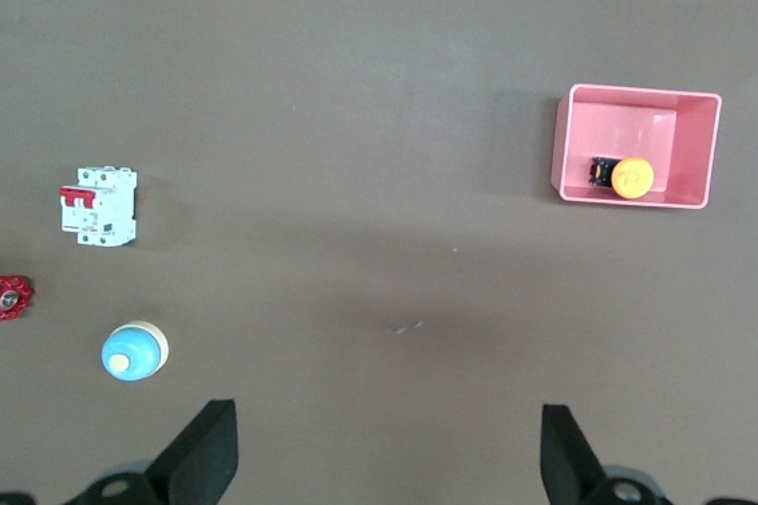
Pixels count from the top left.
Is the button at x=635, y=178 beyond where the jaws end up after a 18 inches advance along their pointing direction? Answer: no
The button at x=635, y=178, relative to the gripper: left side or right side? Answer: right
In the wrist cam, what up/down offset separates the end effector's pointing axis from the button at x=635, y=178 (inches)? No need to be exact. Write numbers in words. Answer: three inches up
